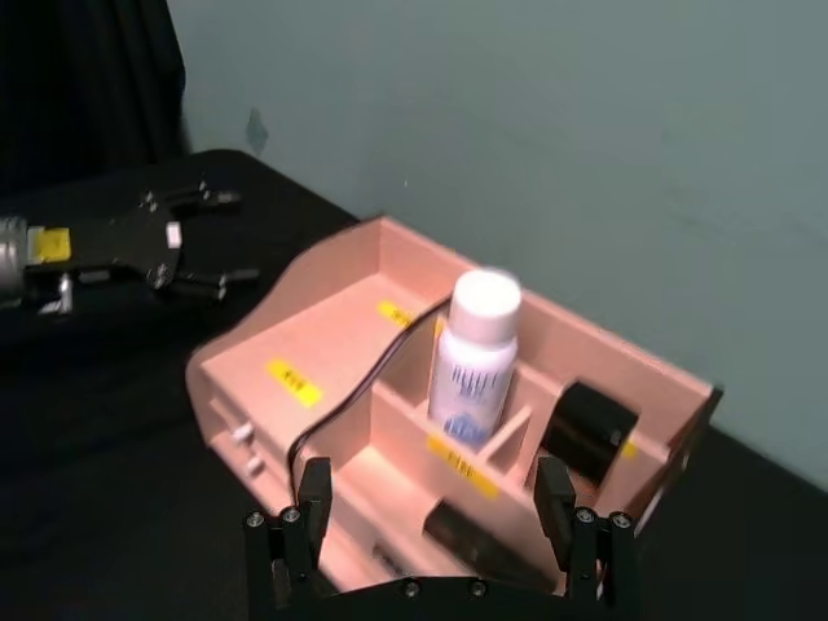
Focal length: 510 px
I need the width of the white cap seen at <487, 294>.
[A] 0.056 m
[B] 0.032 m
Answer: B
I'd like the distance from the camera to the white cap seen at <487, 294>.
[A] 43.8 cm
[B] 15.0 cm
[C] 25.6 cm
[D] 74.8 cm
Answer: C
